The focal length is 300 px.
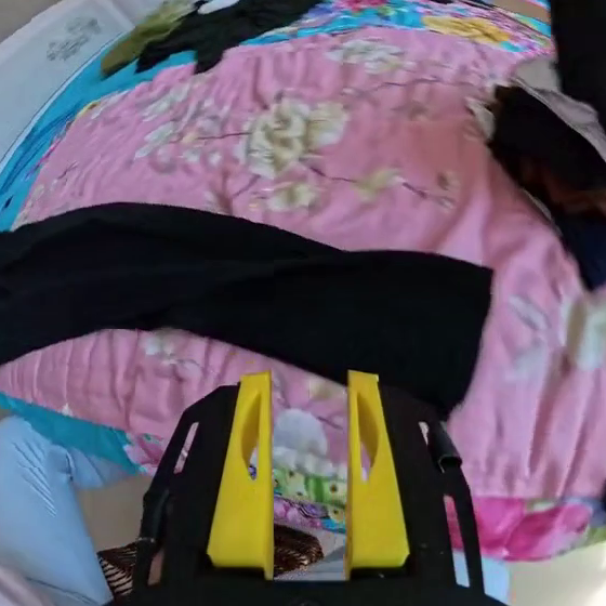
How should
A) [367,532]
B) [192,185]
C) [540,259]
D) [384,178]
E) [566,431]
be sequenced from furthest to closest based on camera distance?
1. [192,185]
2. [384,178]
3. [540,259]
4. [566,431]
5. [367,532]

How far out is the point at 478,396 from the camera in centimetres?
22.5

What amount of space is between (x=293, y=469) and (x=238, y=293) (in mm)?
184

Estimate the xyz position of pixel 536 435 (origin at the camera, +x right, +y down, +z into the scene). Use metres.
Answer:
(0.210, 0.106, 0.204)

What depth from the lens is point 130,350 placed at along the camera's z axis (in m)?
0.33

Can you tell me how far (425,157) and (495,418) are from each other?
0.30 meters

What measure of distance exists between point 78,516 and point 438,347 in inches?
23.61

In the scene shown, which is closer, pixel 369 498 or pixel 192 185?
pixel 369 498

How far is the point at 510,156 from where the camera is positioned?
300 mm

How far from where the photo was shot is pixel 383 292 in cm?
27.6

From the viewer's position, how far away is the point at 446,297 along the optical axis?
0.26 metres

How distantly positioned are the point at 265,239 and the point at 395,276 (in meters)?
0.14

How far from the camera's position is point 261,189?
1.251ft

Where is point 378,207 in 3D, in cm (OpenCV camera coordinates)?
(7.9, -10.5, 32.0)

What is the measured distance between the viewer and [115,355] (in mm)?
339

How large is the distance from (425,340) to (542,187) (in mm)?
223

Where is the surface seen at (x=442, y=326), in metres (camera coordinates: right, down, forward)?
(0.122, 0.017, 0.252)

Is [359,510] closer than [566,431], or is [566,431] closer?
[359,510]

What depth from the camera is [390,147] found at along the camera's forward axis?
14.14 inches

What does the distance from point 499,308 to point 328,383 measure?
6.81 inches

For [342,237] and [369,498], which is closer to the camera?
[369,498]

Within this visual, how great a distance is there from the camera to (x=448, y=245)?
0.28 meters

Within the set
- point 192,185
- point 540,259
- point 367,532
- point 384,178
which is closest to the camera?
point 367,532
